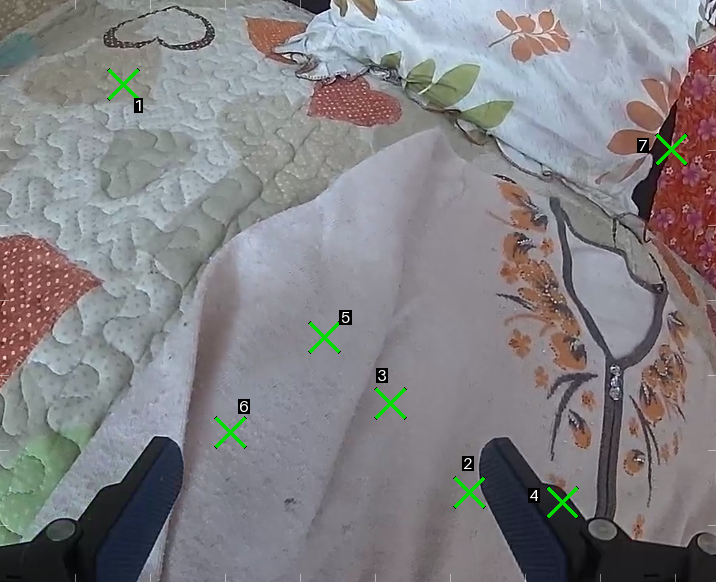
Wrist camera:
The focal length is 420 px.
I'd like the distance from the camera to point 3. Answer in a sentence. Relative to the camera, point 3 sits at a depth of 199 mm.
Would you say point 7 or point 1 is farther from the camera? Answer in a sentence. Comparing point 7 with point 1, the object at greater depth is point 7.
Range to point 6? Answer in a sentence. Point 6 sits 145 mm from the camera.
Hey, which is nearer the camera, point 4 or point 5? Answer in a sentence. Between point 4 and point 5, the one that comes first in depth is point 4.
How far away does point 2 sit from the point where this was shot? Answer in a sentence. In this image, the depth of point 2 is roughly 183 mm.
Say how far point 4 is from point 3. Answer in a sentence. Point 4 and point 3 sit about 132 mm from each other.
